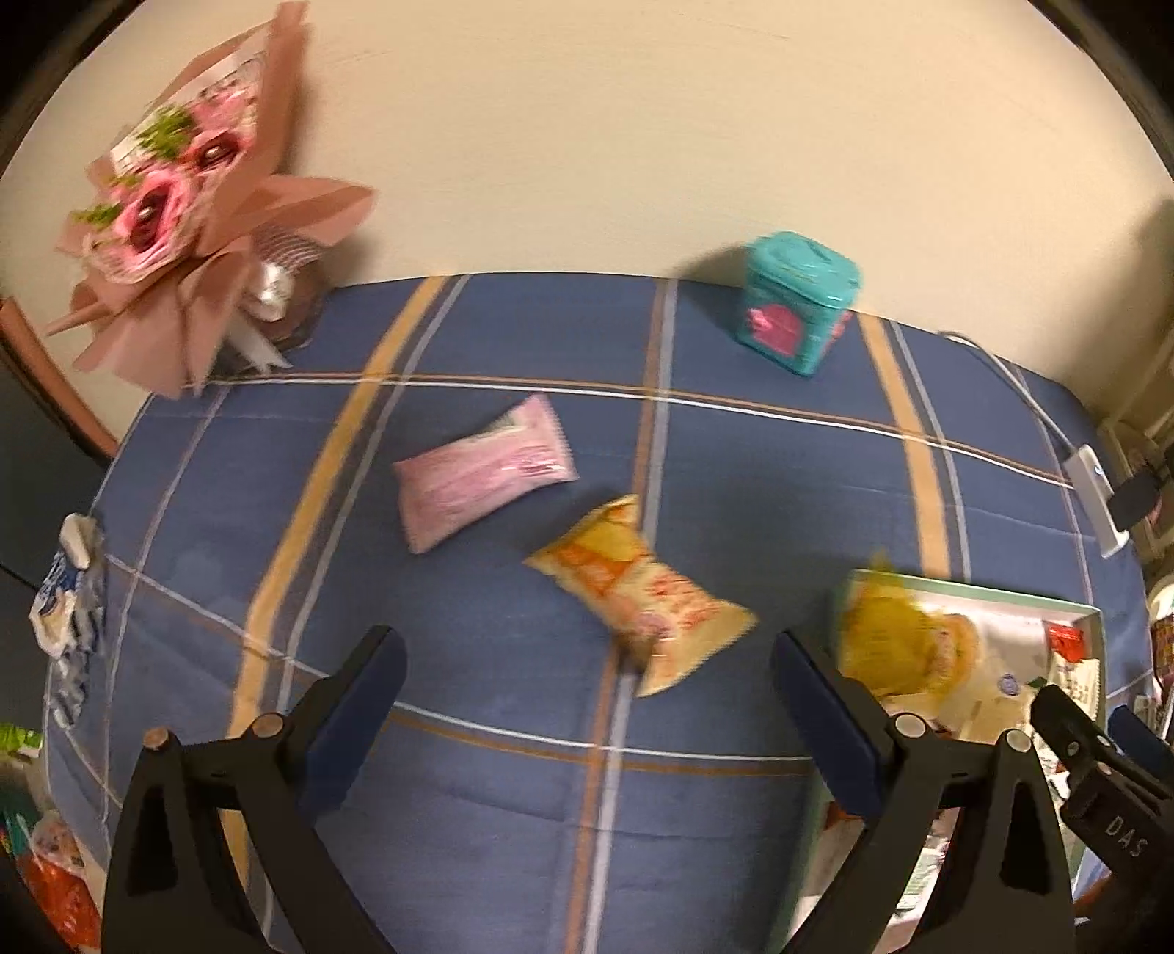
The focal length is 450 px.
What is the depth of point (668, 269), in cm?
38.0
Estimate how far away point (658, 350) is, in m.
0.335
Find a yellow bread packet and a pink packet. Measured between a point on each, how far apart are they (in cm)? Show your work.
Yellow bread packet: pixel (670, 624), depth ≈ 19.7 cm
Pink packet: pixel (458, 481), depth ≈ 24.9 cm
Gap across the image ≈ 12.9 cm
Depth gap = 24.9 - 19.7 = 5.2 cm
Total distance = sqrt(gap across the image^2 + depth gap^2) = sqrt(12.9^2 + 5.2^2) = 13.9 cm
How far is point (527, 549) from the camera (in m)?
0.261
